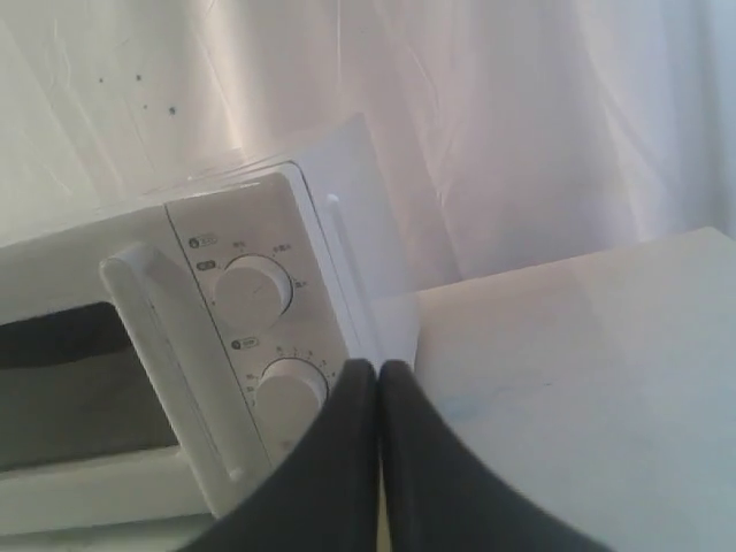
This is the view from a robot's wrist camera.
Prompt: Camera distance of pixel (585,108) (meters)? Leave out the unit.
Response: 0.70

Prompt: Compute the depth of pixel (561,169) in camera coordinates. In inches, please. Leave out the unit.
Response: 29

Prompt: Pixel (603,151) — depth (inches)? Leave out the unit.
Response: 28

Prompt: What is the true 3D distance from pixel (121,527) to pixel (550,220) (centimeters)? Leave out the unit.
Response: 59

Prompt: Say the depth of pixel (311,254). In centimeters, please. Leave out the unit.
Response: 34

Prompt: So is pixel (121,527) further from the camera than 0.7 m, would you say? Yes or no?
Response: No.

